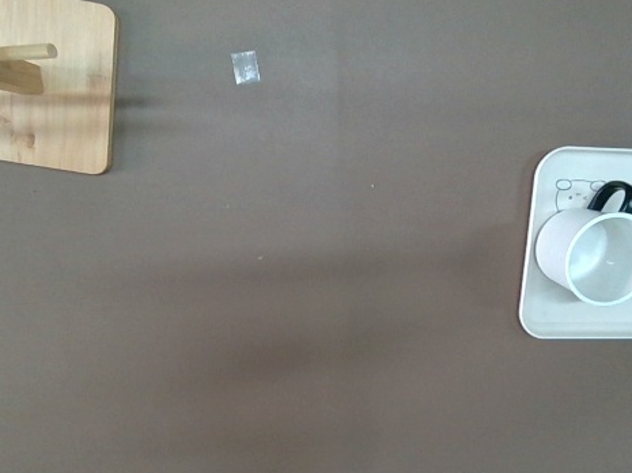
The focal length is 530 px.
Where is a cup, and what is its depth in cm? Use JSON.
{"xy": [598, 253], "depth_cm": 60.7}
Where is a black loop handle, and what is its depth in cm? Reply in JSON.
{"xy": [631, 195], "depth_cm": 53.2}
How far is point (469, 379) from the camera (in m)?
0.632
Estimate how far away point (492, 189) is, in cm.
57.7
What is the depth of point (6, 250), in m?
0.549
